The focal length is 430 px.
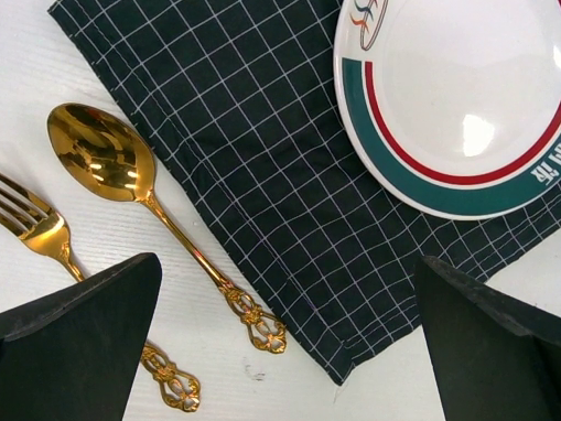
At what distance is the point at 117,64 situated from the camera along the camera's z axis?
0.246 metres

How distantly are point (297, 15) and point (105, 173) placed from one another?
0.144 meters

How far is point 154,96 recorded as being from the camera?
0.253 m

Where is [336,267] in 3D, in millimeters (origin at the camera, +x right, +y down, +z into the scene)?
(39, 39, 294)

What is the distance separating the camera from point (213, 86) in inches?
10.14

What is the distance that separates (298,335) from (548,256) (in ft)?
0.677

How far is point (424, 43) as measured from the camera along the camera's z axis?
0.271 m

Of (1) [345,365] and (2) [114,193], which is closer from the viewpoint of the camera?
(2) [114,193]

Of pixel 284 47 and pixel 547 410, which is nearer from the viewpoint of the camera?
pixel 547 410

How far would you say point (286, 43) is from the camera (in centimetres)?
25.9

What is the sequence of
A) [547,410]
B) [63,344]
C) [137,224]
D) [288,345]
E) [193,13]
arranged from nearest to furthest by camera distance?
[547,410] < [63,344] < [193,13] < [137,224] < [288,345]

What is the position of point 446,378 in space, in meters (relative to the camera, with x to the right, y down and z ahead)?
(0.045, 0.046, 0.114)

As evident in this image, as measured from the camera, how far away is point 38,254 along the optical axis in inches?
10.42

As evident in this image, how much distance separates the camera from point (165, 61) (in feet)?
0.823

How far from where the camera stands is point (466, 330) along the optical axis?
0.329ft

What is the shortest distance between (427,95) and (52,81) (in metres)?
0.227

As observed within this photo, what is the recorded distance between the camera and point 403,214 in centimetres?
29.4

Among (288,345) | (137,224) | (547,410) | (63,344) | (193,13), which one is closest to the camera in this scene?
(547,410)

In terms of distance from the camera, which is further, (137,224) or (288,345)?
(288,345)

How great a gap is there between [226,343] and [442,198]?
17.6 centimetres

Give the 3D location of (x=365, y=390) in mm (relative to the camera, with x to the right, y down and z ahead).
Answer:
(64, 136, 320)

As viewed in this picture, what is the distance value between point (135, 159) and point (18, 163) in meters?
0.070

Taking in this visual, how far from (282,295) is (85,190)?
0.459ft
